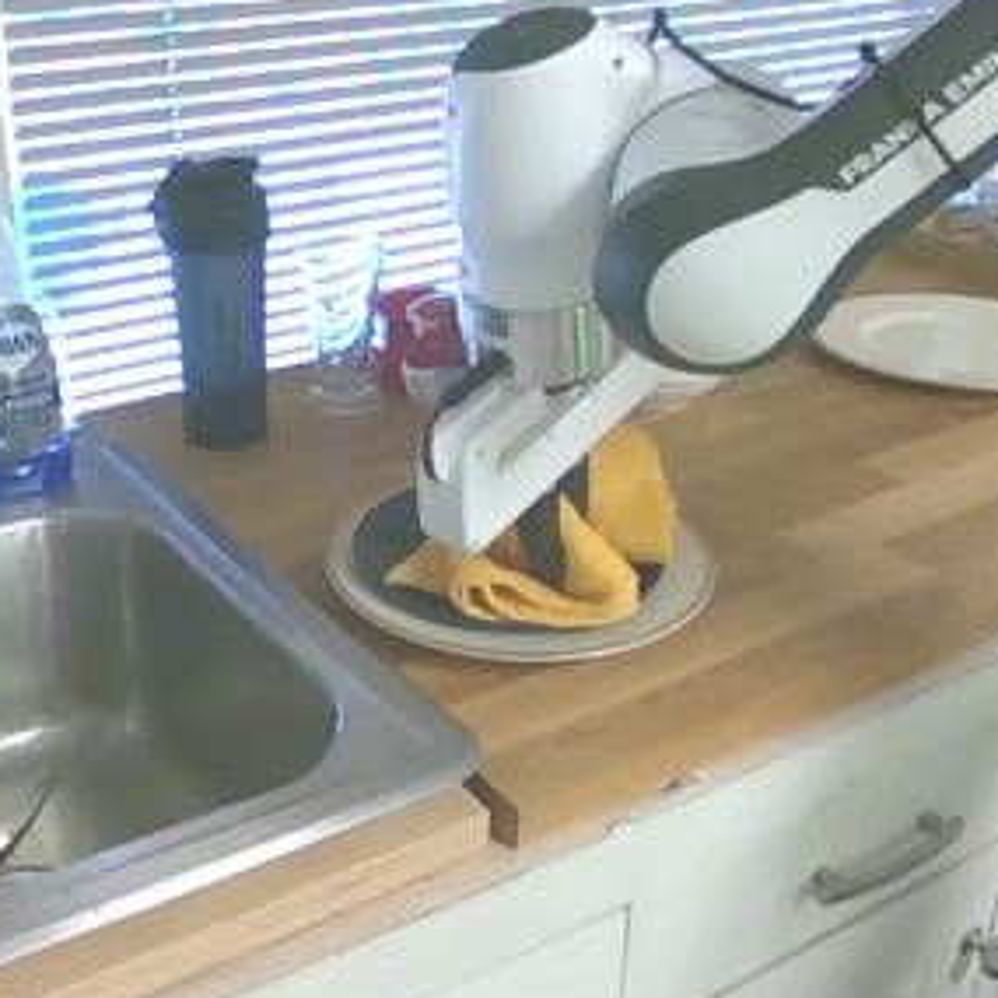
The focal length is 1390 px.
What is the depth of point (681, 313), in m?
0.589
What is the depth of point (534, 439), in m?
0.756
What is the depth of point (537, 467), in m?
0.768
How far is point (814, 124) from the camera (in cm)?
56.1
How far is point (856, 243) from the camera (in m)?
0.569
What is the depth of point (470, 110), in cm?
65.6
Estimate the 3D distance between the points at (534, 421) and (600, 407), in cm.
6.5
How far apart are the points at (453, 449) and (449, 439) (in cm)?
0.6
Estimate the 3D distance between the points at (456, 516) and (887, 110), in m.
0.293
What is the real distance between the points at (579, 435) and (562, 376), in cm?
7.6
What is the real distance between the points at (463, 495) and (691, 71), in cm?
23.4
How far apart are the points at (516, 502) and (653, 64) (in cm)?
24.1
